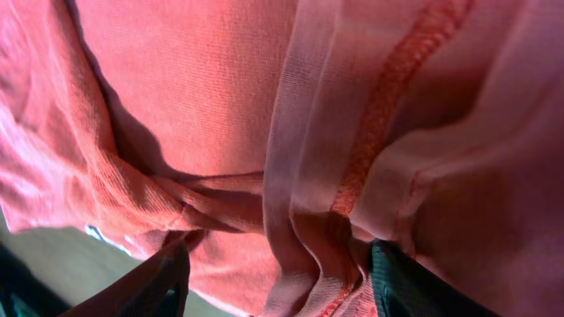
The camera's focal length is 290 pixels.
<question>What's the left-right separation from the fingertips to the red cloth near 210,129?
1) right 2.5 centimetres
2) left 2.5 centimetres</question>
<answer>2</answer>
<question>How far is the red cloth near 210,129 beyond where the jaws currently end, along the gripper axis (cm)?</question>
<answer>2.8 centimetres</answer>
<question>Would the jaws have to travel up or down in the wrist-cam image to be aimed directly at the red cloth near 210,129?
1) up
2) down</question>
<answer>1</answer>
